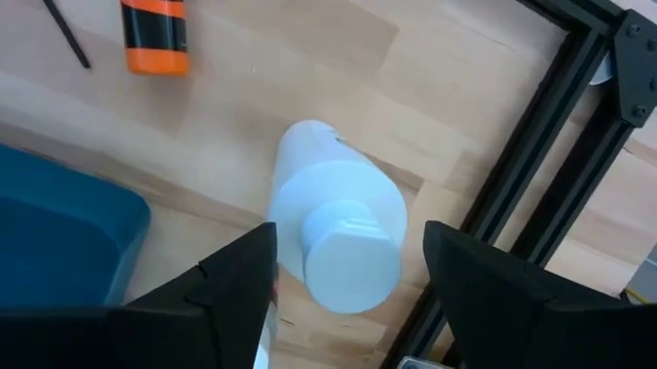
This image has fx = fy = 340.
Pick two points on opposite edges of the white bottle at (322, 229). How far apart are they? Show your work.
True size ≈ 4.8 cm
Opposite edges: (286, 268), (378, 169)
Size in pixels = sqrt((378 - 286)^2 + (268 - 169)^2) = 135 px
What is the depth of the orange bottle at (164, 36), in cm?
18.4
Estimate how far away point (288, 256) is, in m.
0.117
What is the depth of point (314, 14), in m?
0.220
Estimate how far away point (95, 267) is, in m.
0.251
